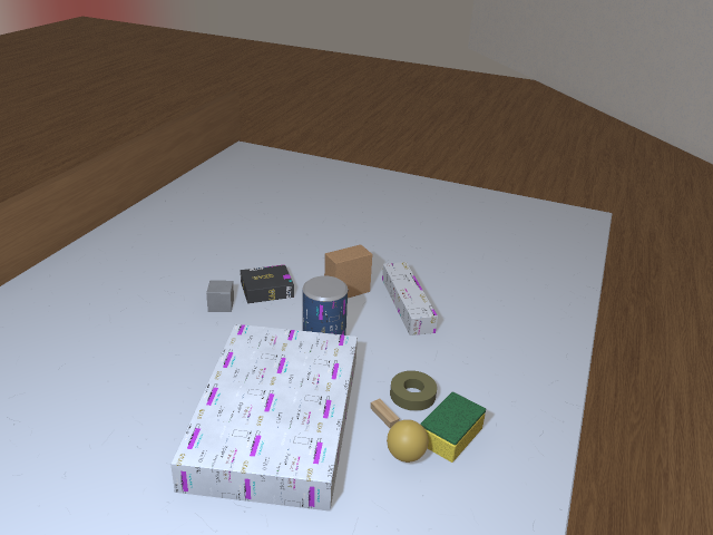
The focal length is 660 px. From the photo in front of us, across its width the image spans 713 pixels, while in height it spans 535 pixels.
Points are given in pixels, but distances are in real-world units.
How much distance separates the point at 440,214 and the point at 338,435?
0.816m

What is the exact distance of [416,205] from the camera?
1619 millimetres

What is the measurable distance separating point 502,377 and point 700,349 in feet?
4.821

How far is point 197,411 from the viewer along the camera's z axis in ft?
2.970

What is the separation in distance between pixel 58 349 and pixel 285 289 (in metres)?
0.397

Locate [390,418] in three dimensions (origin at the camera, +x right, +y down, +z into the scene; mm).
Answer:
(50, 220, 970)

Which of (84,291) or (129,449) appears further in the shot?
(84,291)

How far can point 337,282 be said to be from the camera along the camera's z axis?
1.097 m

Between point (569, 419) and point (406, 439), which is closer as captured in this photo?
point (406, 439)

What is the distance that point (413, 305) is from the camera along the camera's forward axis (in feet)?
3.864

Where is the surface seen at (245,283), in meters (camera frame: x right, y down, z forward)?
(-0.205, 0.030, 1.231)

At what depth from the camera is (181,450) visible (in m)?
0.844

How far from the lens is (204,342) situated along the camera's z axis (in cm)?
112.2

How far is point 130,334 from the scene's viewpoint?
3.710 ft

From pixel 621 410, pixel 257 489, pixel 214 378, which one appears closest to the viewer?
pixel 257 489

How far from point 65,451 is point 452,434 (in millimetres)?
528

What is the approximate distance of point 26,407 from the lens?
3.191 ft
